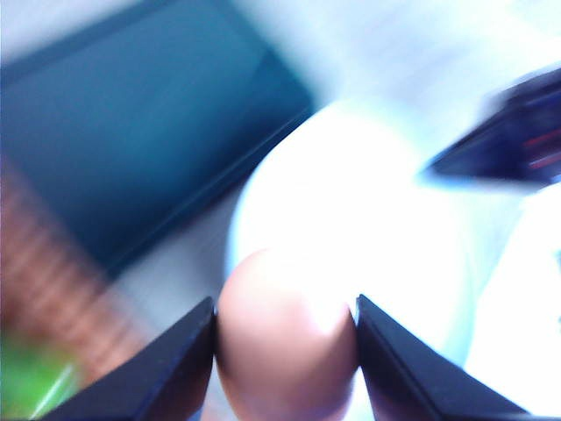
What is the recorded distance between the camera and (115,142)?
0.926 ft

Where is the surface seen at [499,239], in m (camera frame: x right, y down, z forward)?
(0.203, 0.029, 0.392)

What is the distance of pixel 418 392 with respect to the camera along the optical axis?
0.08 meters

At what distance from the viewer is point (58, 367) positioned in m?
0.20

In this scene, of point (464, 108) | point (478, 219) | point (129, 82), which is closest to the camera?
point (129, 82)

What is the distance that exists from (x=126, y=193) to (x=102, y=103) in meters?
0.07

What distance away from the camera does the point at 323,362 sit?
105 millimetres

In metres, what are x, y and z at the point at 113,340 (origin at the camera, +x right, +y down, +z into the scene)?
(-0.087, 0.064, 0.196)

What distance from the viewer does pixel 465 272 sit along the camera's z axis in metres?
0.35

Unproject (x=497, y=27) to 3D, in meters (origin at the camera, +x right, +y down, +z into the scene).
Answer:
(0.256, -0.227, 0.497)

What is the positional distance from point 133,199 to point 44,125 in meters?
0.08

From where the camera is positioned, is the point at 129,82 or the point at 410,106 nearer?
the point at 129,82

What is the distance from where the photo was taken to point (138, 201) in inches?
10.85

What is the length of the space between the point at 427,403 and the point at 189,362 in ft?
0.17

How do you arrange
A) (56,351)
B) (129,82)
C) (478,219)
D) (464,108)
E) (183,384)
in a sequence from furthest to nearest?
(464,108)
(478,219)
(129,82)
(56,351)
(183,384)

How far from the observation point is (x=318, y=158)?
325 millimetres

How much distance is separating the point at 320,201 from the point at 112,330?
0.557 ft

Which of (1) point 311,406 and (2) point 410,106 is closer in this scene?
(1) point 311,406

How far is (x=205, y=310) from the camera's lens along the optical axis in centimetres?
11.3

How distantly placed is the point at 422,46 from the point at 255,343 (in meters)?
0.42

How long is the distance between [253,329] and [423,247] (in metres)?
0.25

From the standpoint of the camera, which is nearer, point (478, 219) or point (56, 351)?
point (56, 351)

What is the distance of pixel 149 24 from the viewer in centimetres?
32.1
